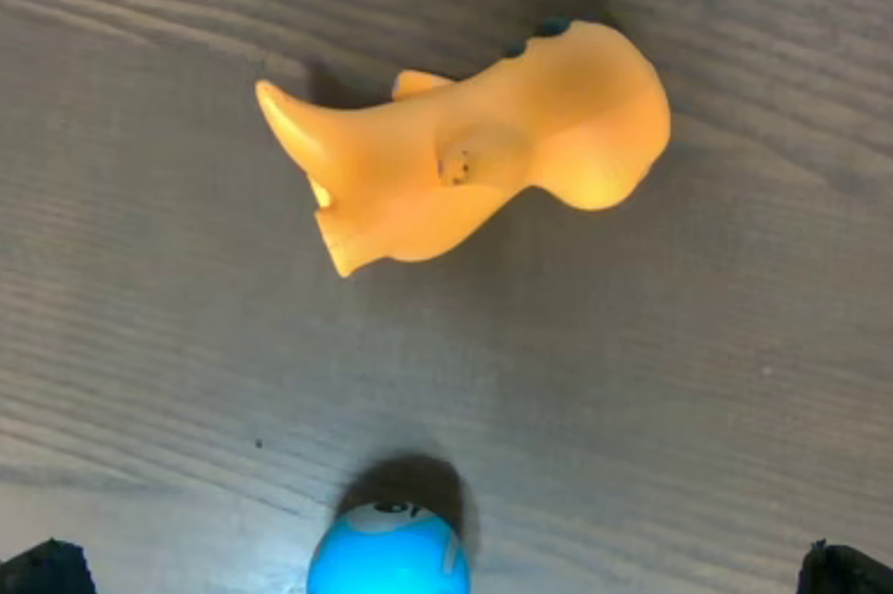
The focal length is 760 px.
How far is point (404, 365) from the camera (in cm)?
31.4
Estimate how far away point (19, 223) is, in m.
0.314
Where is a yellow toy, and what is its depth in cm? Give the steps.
Pixel: (553, 121)
Edge pixels: (310, 177), (667, 104)
Size in pixels = sqrt((667 - 310)^2 + (177 - 104)^2) = 364 px
Actual size ≈ 13.0 cm
Distance = focal length * actual size / size in pixels = 760 * 13.0 / 364 = 27.1 cm
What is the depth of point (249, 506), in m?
0.308
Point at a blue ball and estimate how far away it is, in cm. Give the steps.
Pixel: (388, 574)
Edge pixels: (309, 585), (469, 585)
Size in pixels = 469 - 309 = 160 px
Actual size ≈ 5.6 cm
Distance = focal length * actual size / size in pixels = 760 * 5.6 / 160 = 26.6 cm
